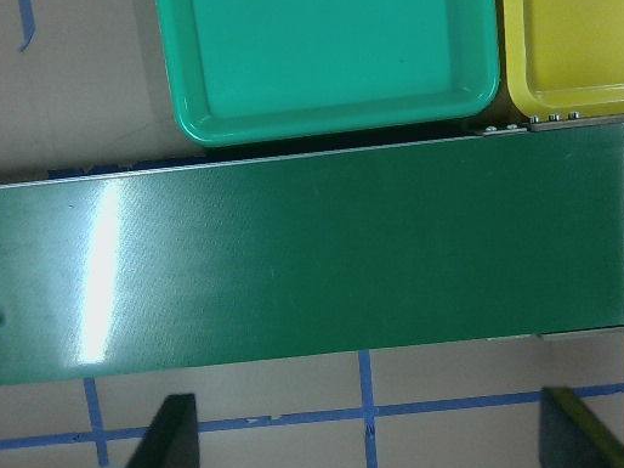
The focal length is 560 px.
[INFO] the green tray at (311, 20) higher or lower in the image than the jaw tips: Higher.
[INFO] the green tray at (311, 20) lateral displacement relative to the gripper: 2.2cm left.
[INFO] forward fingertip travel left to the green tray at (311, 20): 30.9cm.
